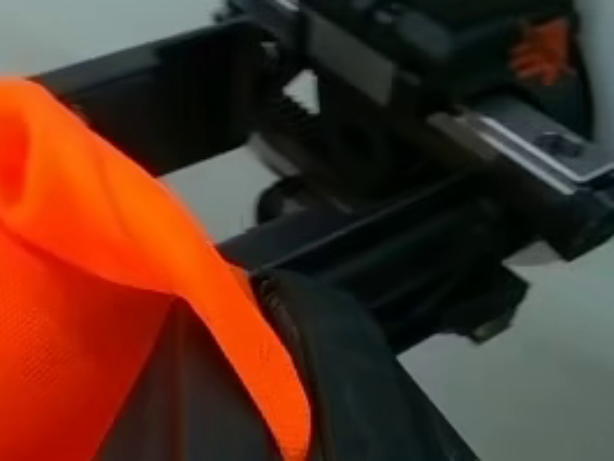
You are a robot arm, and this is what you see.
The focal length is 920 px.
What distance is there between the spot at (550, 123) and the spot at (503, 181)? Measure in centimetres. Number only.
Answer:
1.1
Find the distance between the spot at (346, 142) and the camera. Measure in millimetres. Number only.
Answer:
156
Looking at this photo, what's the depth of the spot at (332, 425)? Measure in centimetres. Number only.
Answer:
6.9
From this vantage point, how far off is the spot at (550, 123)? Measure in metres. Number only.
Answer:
0.136
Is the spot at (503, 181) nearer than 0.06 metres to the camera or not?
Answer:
no
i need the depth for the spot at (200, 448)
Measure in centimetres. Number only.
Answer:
6.6
